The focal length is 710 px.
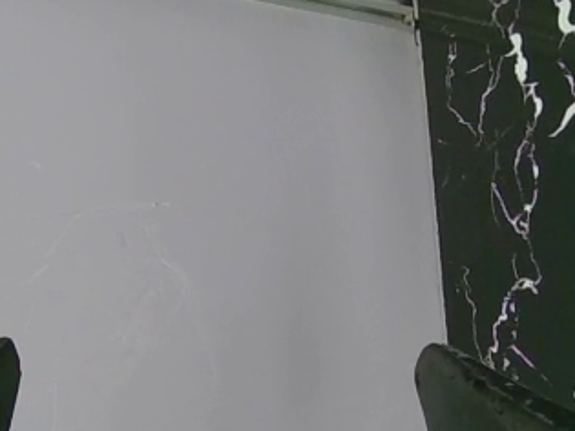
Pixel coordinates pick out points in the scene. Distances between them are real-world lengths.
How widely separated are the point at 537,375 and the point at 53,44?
0.34m

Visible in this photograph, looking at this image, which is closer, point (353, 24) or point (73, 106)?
point (73, 106)

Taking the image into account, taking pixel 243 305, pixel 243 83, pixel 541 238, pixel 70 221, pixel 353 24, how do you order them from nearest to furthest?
pixel 541 238
pixel 70 221
pixel 243 305
pixel 243 83
pixel 353 24

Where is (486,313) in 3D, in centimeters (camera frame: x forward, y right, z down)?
(39.5, 10.8, 5.4)

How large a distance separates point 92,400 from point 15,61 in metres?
0.21

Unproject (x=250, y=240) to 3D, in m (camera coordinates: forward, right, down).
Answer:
(0.461, -0.024, 0.016)

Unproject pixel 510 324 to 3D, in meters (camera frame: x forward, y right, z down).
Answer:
(0.376, 0.115, 0.057)

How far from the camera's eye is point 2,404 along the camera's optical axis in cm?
13.3

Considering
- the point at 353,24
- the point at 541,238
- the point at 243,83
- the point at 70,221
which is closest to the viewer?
the point at 541,238

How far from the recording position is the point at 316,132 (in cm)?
50.3

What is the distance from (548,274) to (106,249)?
0.24m

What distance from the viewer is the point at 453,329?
0.42m

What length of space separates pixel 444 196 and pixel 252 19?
18.6 cm

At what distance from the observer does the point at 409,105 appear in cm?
53.9

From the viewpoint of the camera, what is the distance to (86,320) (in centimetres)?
40.4

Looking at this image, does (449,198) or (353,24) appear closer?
(449,198)

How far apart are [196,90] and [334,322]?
178 mm

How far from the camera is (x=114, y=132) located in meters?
0.44

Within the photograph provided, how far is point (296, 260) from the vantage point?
0.47 m

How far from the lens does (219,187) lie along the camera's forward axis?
46.2cm

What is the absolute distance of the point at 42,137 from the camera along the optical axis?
0.42 meters

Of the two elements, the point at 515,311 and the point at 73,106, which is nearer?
the point at 515,311
